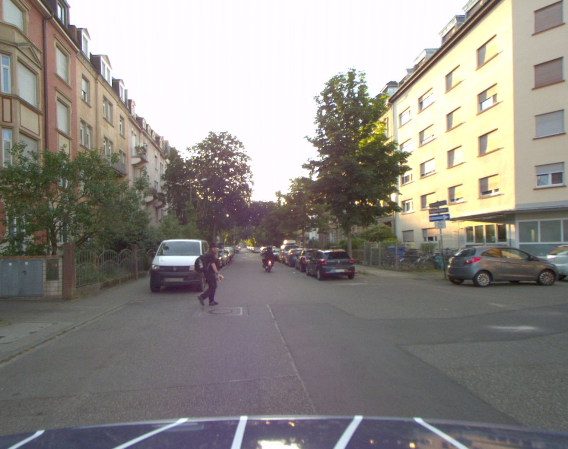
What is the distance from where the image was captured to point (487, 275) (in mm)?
12999

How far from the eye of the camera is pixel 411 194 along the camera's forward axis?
3322 cm

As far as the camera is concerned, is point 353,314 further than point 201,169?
No

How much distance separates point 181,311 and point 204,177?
1128 inches

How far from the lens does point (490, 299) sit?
10609 millimetres

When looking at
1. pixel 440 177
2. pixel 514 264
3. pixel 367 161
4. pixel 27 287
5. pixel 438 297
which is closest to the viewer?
pixel 27 287

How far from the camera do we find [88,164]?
10.9 metres

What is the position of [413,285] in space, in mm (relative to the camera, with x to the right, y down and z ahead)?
(5197, 2593, 14674)

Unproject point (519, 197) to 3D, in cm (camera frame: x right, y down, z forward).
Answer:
(1310, -142, 2121)

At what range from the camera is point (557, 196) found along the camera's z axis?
20240mm

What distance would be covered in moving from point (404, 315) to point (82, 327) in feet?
24.3

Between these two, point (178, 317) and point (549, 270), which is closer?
point (178, 317)

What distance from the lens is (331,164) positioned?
1732 centimetres

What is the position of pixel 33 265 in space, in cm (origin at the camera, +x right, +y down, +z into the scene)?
(-773, 123, 947)

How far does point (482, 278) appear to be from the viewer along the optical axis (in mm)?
12845

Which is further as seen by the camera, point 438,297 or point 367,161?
point 367,161

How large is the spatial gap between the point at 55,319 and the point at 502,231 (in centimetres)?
2885

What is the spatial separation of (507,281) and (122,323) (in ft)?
42.0

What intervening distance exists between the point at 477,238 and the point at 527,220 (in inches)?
235

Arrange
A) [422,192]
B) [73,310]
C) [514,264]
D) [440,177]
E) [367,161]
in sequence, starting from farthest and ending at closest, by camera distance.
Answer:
[422,192]
[440,177]
[367,161]
[514,264]
[73,310]

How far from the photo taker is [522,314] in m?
8.51

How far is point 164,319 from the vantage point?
7692 millimetres

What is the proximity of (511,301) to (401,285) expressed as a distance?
490cm
